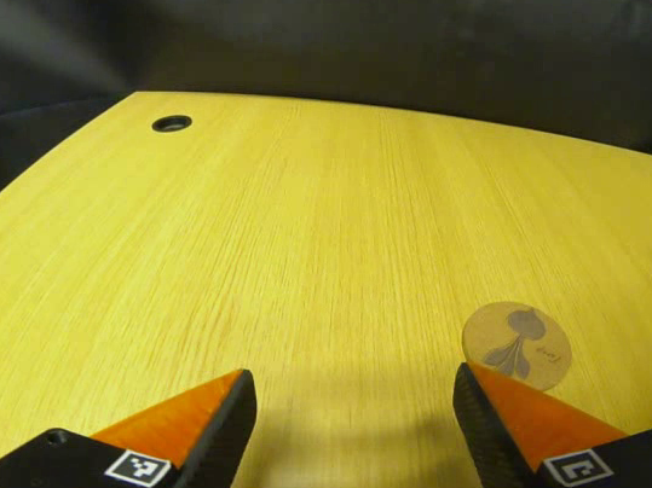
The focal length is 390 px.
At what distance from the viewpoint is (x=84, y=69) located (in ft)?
1.484

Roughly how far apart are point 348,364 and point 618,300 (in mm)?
240

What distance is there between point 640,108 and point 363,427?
2.547 feet

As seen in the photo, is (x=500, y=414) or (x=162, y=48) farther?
(x=162, y=48)

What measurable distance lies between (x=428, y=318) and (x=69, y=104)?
2.006 ft

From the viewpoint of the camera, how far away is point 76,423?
16.1 cm

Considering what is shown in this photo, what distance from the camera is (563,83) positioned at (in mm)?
503

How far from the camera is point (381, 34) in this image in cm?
47.1

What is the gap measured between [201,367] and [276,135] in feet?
1.056

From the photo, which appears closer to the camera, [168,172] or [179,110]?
[168,172]

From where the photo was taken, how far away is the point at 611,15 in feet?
1.302

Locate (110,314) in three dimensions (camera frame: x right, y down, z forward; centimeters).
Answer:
(-14.3, 5.5, 22.5)

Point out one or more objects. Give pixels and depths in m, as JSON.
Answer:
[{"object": "round brown coaster", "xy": [517, 343], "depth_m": 0.229}]

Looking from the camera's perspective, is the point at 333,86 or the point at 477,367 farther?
the point at 333,86

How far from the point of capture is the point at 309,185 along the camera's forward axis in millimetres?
358

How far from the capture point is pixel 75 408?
0.551ft

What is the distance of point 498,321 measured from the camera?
0.242 metres

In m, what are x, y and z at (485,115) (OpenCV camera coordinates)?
(0.259, -0.236, 0.559)
